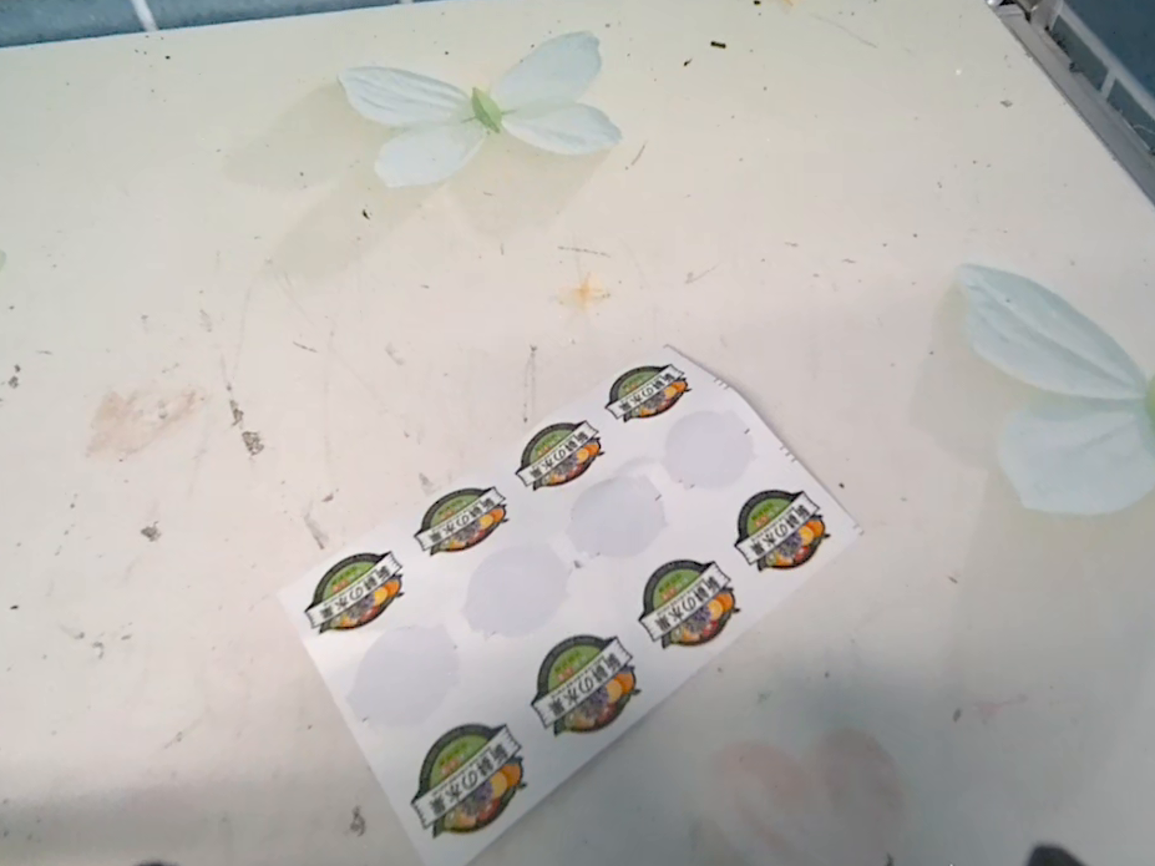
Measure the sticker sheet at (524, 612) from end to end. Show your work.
True size ≈ 12.4 cm
Edge pixels: (356, 741), (771, 426)
Apparent size = √((771 − 356)² + (741 − 426)²) = 521 px
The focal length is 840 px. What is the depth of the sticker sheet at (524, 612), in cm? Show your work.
Distance = focal length × true size / apparent size = 840 × 12.4 / 521 = 20.0 cm
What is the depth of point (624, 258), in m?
0.269
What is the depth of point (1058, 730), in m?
0.173
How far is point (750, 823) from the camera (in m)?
0.164
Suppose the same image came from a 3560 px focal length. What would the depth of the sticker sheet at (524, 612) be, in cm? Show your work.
Distance = focal length × true size / apparent size = 3560 × 12.4 / 521 = 84.7 cm
